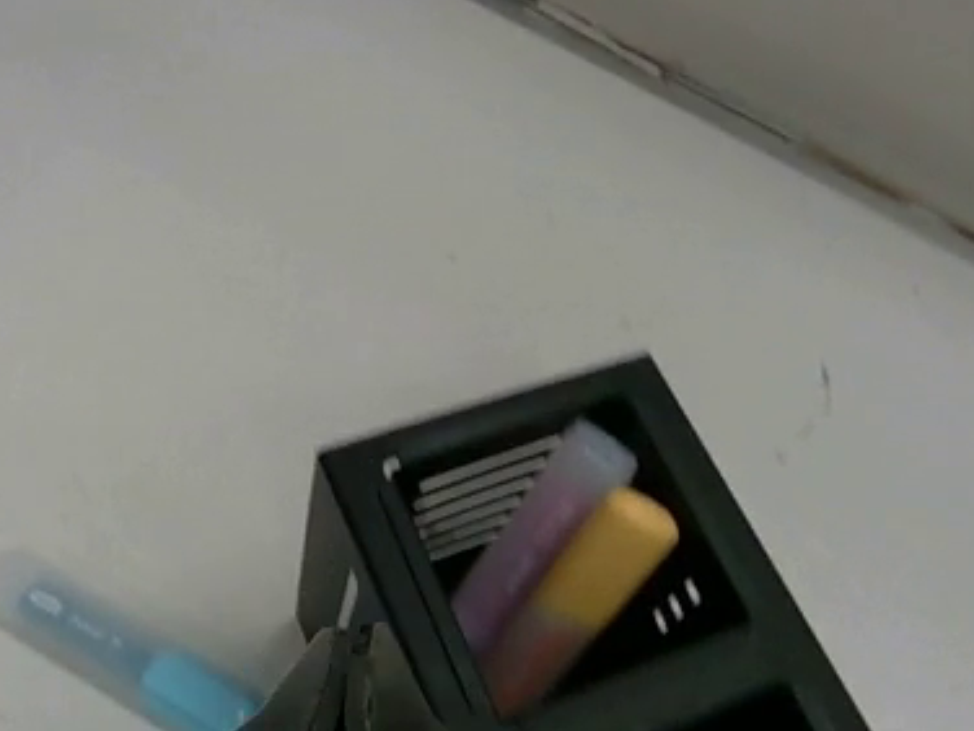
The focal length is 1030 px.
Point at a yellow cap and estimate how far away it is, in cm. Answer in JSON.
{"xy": [628, 535], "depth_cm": 28.0}
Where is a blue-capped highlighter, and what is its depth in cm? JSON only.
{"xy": [22, 597], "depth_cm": 37.3}
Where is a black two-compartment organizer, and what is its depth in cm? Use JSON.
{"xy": [708, 714], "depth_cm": 25.8}
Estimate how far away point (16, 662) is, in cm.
37.0
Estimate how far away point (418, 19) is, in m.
0.54
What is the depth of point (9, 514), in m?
0.39
